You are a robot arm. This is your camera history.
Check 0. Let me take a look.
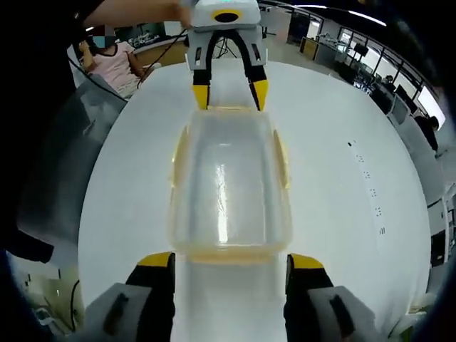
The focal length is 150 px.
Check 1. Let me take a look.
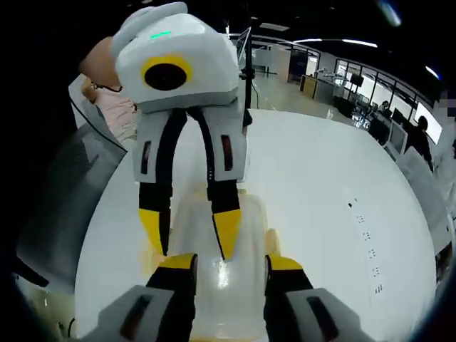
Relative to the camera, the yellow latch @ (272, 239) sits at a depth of 22.0 cm.
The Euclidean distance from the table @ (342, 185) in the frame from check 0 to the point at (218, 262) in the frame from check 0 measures 24.2 cm.
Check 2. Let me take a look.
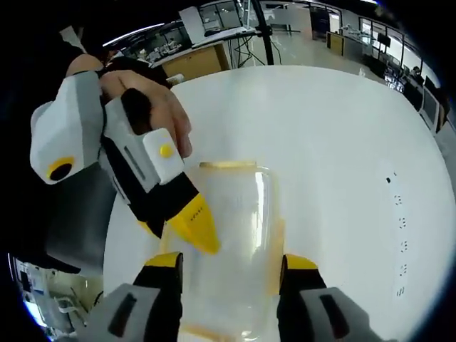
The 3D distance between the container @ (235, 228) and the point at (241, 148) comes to 13.5 cm.
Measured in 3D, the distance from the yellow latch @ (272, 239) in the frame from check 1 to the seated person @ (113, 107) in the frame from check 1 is 114.8 cm.
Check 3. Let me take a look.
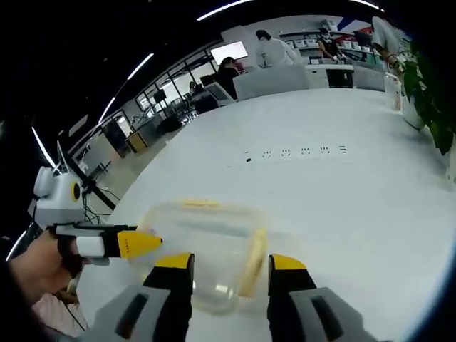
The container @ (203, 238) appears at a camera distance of 21.4 cm.
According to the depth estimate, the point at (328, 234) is 15.3 cm from the camera.
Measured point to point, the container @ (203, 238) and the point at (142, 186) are 38.6 cm apart.
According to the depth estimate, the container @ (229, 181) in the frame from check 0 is 21.4 cm from the camera.
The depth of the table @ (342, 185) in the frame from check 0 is 21.6 cm.
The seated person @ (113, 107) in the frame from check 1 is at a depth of 69.3 cm.
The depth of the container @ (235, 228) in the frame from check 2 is 19.7 cm.
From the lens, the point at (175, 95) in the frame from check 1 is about 7.9 cm away.
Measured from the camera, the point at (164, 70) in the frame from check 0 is 43.5 cm away.
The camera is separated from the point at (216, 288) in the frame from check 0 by 15.2 cm.
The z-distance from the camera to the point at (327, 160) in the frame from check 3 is 23.9 cm.
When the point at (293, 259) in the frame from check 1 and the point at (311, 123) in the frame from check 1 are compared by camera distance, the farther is the point at (311, 123) in the frame from check 1.
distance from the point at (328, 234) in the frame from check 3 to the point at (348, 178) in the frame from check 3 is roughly 11.0 cm
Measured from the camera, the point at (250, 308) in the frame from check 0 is 13.9 cm away.
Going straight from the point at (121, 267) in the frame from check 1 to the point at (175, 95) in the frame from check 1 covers 26.1 cm.
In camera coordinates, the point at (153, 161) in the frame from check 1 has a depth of 10.7 cm.
